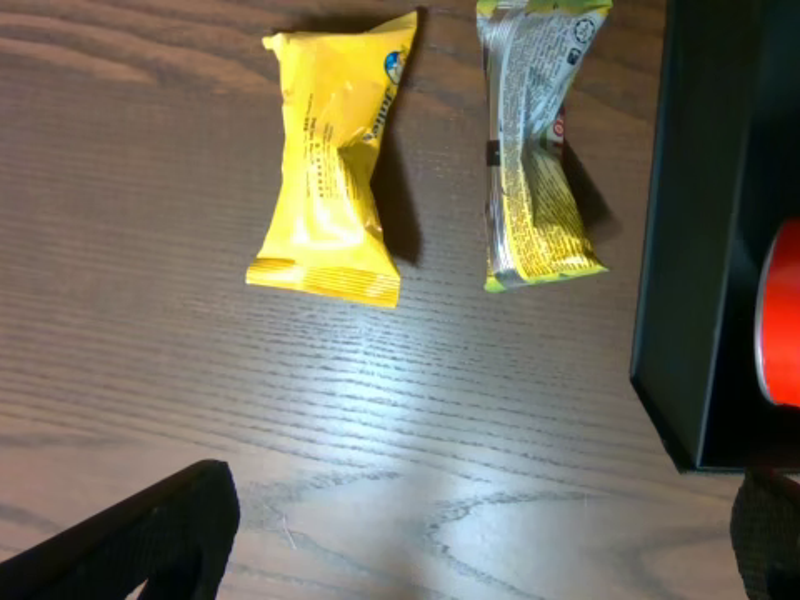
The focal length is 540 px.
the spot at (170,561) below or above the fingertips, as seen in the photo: below
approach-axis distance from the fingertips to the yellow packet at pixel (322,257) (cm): 13.6
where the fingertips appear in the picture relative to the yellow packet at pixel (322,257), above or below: below
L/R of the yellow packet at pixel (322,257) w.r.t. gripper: left
